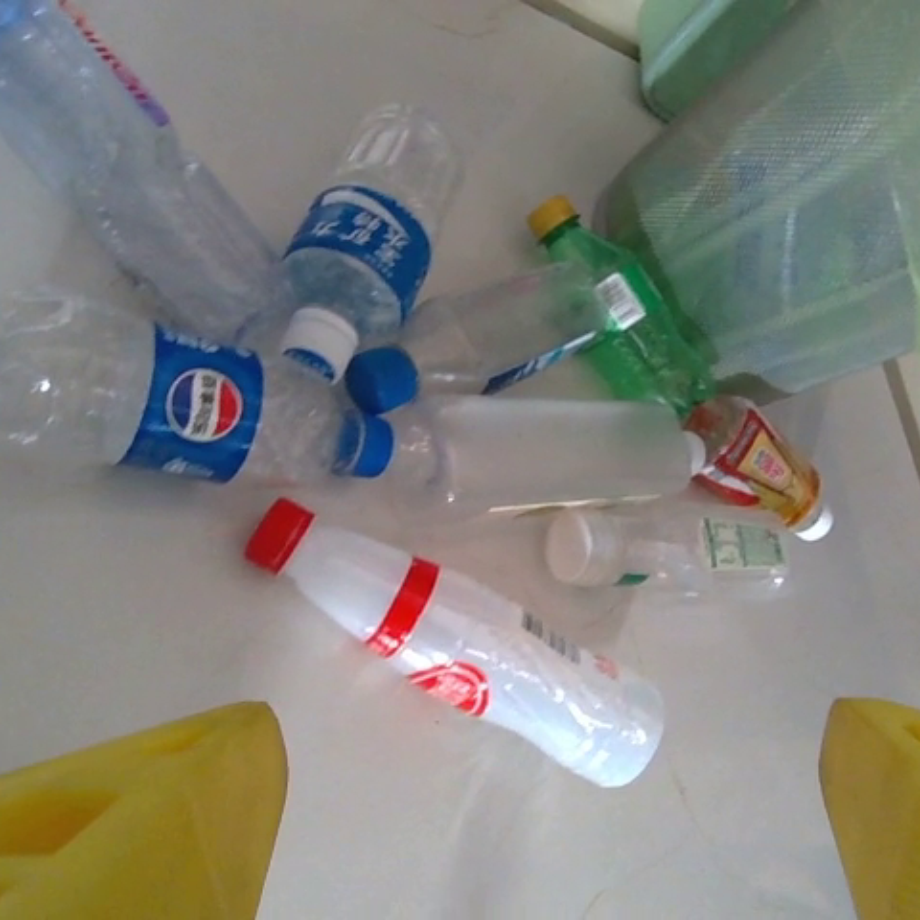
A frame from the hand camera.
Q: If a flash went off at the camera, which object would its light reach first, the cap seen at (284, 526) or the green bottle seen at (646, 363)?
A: the cap
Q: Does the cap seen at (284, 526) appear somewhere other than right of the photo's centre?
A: yes
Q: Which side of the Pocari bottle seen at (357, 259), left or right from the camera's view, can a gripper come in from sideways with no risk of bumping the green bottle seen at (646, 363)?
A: left
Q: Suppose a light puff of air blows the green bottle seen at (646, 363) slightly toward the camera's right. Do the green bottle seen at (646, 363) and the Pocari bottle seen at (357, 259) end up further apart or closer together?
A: further apart
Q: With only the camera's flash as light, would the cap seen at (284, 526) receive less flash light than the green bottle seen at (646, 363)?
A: no
